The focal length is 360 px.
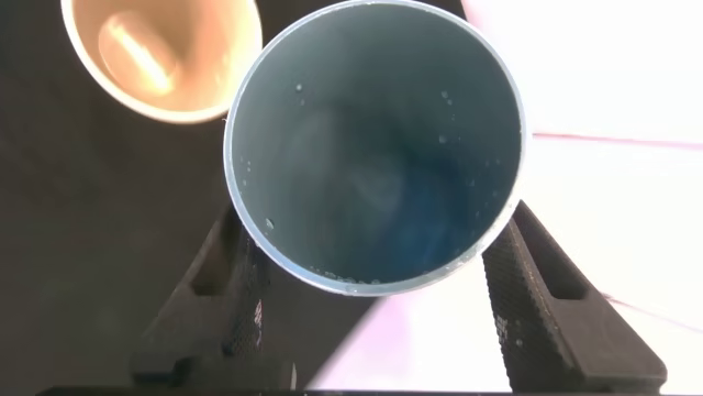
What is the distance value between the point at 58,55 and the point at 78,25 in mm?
67

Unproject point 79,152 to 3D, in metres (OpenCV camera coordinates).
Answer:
(-0.171, -0.032, 0.225)

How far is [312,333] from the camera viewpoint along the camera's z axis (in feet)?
1.21

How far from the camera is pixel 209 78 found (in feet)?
0.68

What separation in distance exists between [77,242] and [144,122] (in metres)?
0.09

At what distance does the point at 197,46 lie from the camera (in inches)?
8.33

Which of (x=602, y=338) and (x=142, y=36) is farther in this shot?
(x=142, y=36)

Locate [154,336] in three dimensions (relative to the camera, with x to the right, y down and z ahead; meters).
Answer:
(-0.038, 0.026, 0.070)

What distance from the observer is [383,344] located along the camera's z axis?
0.42 m

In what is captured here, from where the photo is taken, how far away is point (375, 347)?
1.377 feet

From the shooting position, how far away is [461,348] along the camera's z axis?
438mm

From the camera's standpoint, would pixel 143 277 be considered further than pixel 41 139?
Yes

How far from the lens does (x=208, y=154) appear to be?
0.27 m

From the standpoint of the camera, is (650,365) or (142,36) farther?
(142,36)

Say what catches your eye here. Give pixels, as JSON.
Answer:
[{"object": "water", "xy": [378, 188]}, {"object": "teal-green cup", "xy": [374, 143]}]

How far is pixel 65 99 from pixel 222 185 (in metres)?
0.11

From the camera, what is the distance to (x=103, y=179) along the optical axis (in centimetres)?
23.6

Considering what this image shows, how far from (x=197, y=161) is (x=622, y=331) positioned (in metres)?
0.27
